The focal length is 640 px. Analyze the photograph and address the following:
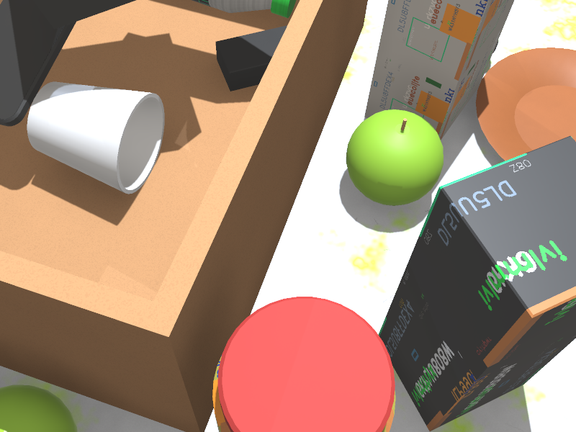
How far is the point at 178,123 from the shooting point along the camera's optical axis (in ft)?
1.747

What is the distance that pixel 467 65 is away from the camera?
459 mm

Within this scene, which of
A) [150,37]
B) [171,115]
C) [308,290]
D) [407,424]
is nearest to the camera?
[407,424]

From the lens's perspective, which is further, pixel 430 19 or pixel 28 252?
pixel 28 252

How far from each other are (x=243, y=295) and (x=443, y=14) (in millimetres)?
227

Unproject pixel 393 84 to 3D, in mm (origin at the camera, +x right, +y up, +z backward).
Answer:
(82, 102, -498)

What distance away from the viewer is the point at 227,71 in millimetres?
541

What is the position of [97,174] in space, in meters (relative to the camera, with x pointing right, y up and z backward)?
(-0.136, 0.030, -0.456)

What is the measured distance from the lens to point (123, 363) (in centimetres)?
31.5

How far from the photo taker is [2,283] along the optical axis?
271 millimetres

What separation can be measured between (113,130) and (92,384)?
6.61 inches

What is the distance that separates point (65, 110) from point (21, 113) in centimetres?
3.1

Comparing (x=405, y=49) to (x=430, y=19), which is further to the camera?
(x=405, y=49)

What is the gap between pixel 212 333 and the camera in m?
0.339

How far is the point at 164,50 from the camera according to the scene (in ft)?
1.894

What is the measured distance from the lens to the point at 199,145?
52.1 cm

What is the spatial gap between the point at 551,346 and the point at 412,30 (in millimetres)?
233
